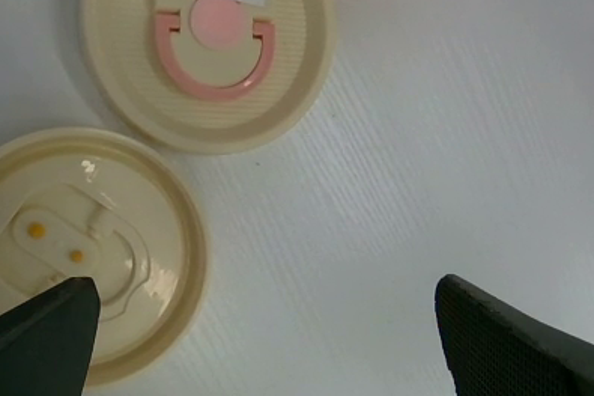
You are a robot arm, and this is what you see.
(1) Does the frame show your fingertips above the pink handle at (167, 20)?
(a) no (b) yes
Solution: a
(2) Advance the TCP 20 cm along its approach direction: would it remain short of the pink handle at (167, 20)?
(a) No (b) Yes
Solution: a
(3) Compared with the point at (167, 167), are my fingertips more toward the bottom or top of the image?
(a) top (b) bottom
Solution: b
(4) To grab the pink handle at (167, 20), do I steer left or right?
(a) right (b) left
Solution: b
